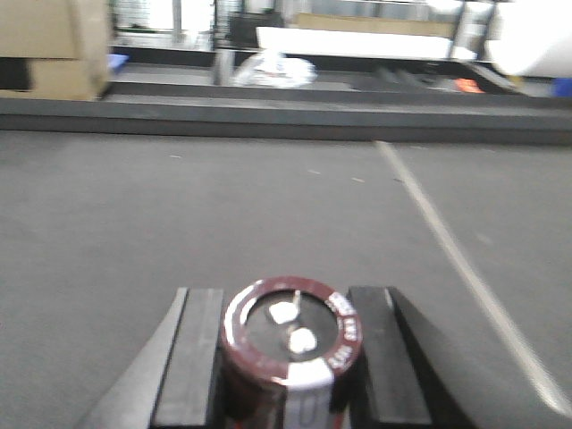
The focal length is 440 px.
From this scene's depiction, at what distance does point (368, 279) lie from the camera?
66.3 cm

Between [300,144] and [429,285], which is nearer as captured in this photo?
[429,285]

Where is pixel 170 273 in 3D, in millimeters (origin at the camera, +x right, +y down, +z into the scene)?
(-167, 107, 647)

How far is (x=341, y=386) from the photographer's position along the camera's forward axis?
0.252ft

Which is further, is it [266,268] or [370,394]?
[266,268]

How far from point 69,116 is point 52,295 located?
22.65 inches

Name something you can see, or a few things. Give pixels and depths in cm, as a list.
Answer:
- dark-red cylindrical capacitor (290, 332): 9.3 cm

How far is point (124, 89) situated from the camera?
1299 mm

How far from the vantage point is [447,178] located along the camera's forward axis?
37.75 inches

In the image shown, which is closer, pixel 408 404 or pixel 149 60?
pixel 408 404

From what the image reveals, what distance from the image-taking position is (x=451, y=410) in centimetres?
7.9

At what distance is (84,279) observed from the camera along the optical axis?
0.628 metres

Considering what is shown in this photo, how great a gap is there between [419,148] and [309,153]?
27.8 cm

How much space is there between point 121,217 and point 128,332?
0.870 ft

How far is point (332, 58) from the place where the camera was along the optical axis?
1906mm

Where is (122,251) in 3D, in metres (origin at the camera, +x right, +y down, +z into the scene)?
(-0.249, 0.080, 0.685)

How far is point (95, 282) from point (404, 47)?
209.1cm

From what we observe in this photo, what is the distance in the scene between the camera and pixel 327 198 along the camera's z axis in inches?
33.61
